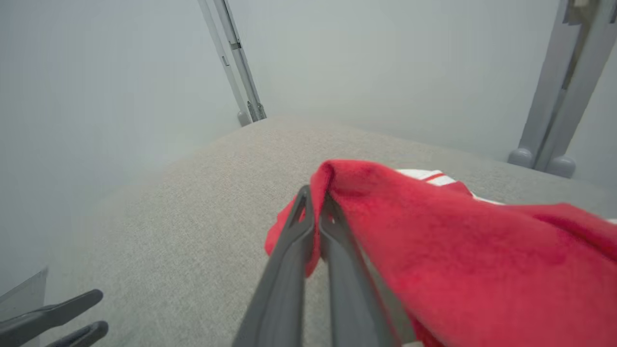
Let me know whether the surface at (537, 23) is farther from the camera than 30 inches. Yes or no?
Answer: No
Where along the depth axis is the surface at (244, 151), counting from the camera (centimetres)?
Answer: 43.1 centimetres
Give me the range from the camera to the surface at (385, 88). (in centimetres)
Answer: 62.0 centimetres
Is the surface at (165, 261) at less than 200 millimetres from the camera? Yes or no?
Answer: No
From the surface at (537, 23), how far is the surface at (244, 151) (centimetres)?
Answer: 53.2 centimetres
